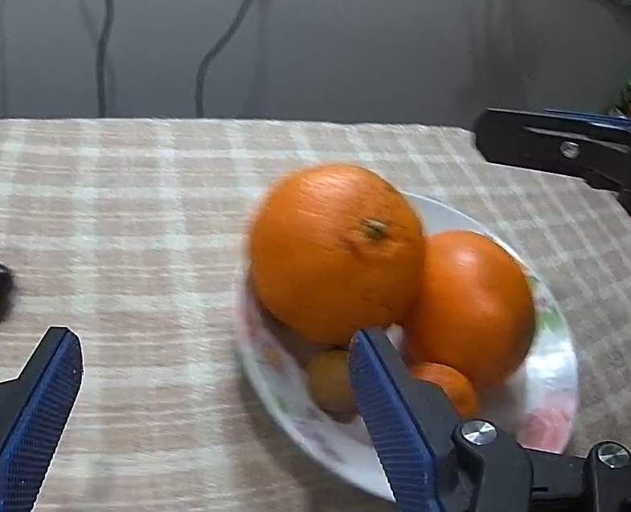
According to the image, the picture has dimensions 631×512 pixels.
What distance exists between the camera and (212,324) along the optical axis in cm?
22.7

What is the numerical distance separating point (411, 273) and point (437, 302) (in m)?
0.024

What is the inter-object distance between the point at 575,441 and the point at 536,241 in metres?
0.170

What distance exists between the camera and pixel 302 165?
0.335m

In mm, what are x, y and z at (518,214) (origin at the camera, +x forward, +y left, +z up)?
(381, -167, 30)

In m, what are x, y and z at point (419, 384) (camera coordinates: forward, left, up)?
(0.098, -0.022, -0.026)

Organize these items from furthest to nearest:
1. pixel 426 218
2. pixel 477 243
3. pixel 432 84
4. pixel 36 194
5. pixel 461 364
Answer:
pixel 432 84
pixel 426 218
pixel 36 194
pixel 477 243
pixel 461 364

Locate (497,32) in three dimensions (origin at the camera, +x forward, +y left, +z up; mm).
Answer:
(594, -261, 290)

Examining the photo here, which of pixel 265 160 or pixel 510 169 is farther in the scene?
pixel 510 169

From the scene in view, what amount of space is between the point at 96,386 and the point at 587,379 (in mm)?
278

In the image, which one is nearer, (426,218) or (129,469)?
(129,469)

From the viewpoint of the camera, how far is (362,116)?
62.5 centimetres

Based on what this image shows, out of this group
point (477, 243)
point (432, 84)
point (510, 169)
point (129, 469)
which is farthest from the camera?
point (432, 84)

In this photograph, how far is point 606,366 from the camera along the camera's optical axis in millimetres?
287

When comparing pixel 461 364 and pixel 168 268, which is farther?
pixel 168 268

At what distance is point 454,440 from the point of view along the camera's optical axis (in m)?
0.081

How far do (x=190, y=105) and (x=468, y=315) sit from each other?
1.416 feet

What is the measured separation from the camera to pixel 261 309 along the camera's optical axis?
0.666 ft

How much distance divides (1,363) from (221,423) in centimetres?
9.7

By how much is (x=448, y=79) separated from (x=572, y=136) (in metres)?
0.538

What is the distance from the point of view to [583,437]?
242mm

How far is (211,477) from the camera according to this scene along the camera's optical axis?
0.579ft

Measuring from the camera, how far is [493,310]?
19.7 centimetres
